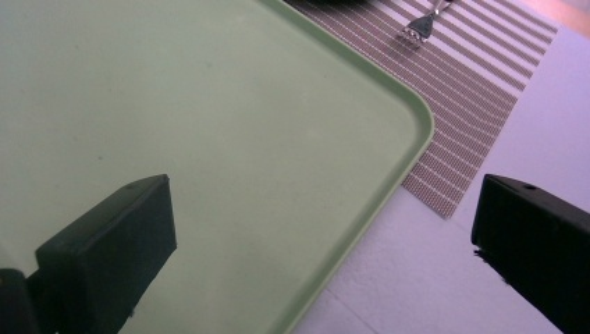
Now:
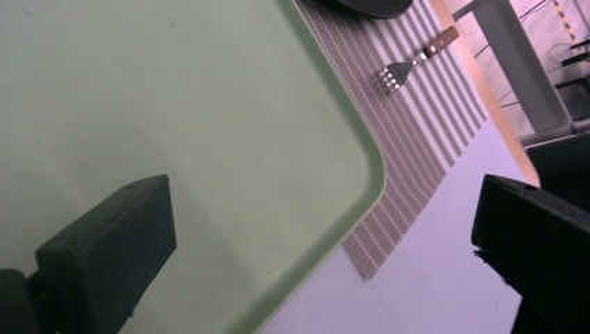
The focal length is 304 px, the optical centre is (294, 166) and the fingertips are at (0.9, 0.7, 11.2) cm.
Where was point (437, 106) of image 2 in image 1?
[481, 40]
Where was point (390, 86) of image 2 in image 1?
[416, 42]
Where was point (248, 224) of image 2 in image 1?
[307, 190]
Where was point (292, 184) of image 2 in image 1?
[339, 149]
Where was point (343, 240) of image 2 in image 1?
[399, 180]
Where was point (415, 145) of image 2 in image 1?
[465, 83]
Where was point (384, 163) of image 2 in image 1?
[426, 105]
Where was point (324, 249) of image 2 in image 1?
[384, 194]
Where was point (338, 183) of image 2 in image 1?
[385, 137]
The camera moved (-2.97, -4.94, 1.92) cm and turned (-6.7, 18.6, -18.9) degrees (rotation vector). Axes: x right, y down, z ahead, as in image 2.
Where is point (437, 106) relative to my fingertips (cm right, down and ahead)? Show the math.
Same point in image 1: (481, 40)
Lens distortion: small
With the camera's turn undone = (481, 40) rotated by (6.7, -18.6, 18.9) degrees = (402, 65)
Parallax in y = 65 - 106 = -41 px
Pixels from centre = 65 - 166 = -101 px
Depth = (focal length · move down - pixels from centre · move ahead) / parallax = (304 · (-4.94) - (-101) · 1.92) / (-41) = (-1501.76 - (-193.92)) / (-41) = -1307.84 / (-41) = 31.9 cm
Right of the camera ≈ 15.2 cm
Down from the camera ≈ -6.4 cm
Offset = (right, down, depth) - fingertips = (15.2, -6.4, 31.9) - (0.9, 0.7, 11.2) = (14.3, -7.1, 20.7) cm
Between the fingers? no
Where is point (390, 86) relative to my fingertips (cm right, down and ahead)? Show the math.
Same point in image 1: (416, 42)
Lens distortion: small
With the camera's turn undone = (416, 42) rotated by (6.7, -18.6, 18.9) degrees = (353, 42)
Parallax in y = 42 - 86 = -44 px
Pixels from centre = 42 - 166 = -124 px
Depth = (focal length · move down - pixels from centre · move ahead) / parallax = (304 · (-4.94) - (-124) · 1.92) / (-44) = (-1501.76 - (-238.08)) / (-44) = -1263.68 / (-44) = 28.7 cm
Right of the camera = (x - centre x) · depth / focal length = (390 - 294) · 28.7 / 304 = 9.1 cm
Down from the camera = (y - centre y) · depth / focal length = (86 - 166) · 28.7 / 304 = -7.6 cm
Offset = (right, down, depth) - fingertips = (9.1, -7.6, 28.7) - (0.9, 0.7, 11.2) = (8.2, -8.3, 17.5) cm
Between the fingers? no
